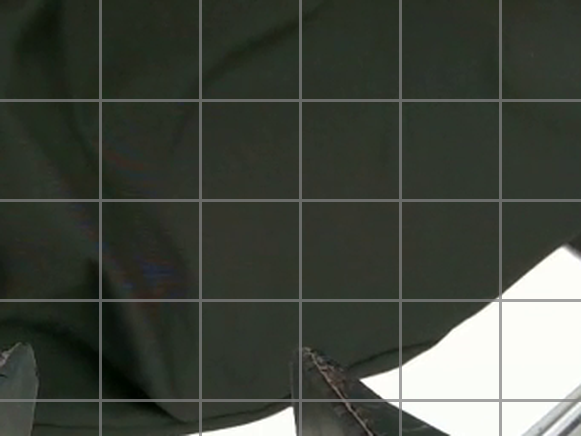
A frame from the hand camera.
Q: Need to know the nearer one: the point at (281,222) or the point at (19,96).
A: The point at (19,96)
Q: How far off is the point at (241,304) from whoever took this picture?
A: 0.260 m
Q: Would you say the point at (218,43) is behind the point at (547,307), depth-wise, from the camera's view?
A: No
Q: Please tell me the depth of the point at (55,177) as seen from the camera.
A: 0.187 m
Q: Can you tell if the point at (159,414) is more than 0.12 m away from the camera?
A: Yes
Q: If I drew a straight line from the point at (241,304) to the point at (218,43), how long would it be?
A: 0.097 m
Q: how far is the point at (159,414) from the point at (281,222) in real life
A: 0.094 m
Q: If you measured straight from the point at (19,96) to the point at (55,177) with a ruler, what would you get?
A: 0.026 m
